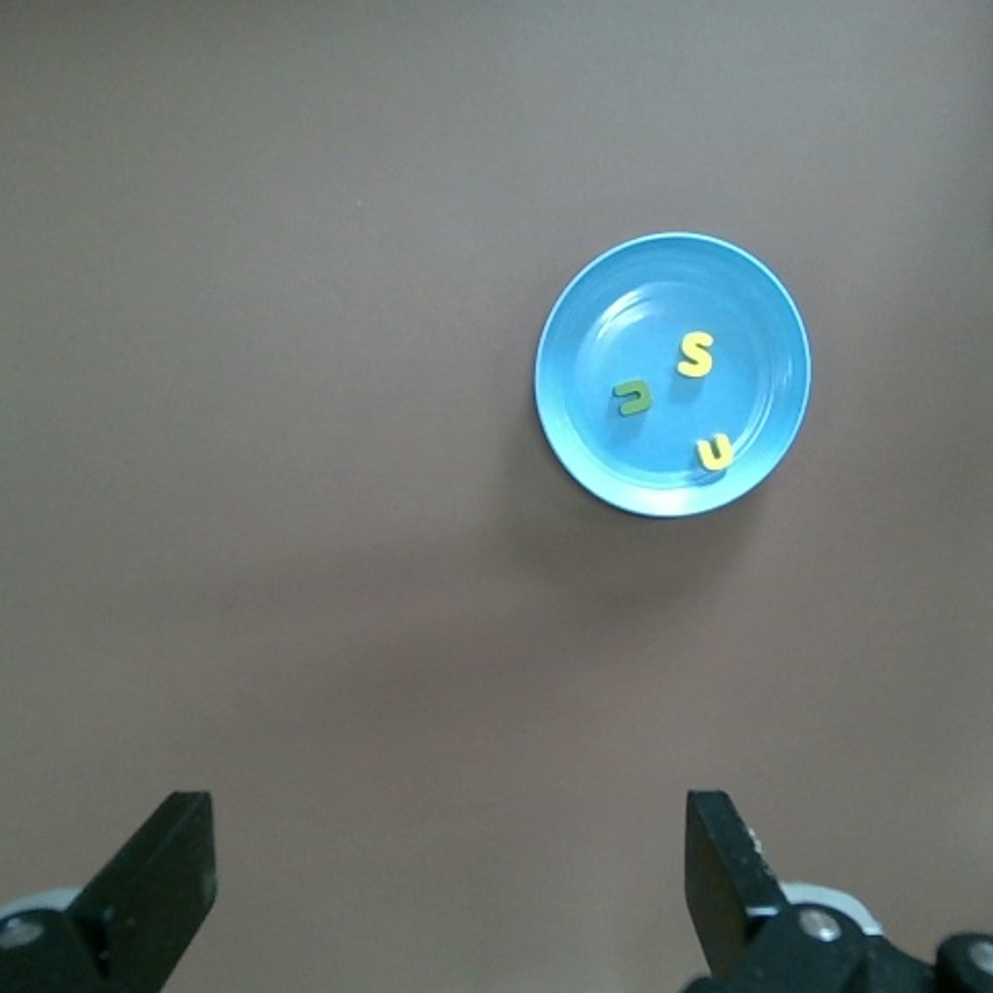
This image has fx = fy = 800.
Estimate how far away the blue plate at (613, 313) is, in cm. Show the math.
True span ~ 19.8 cm
Opposite edges: (673, 234), (673, 518)
Apparent span = 518 - 234 = 284 px
Distance from the camera = focal length * true span / apparent span = 800 * 19.8 / 284 = 55.8 cm
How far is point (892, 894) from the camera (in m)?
0.670
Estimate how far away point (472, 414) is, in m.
0.580
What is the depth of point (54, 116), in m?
0.527
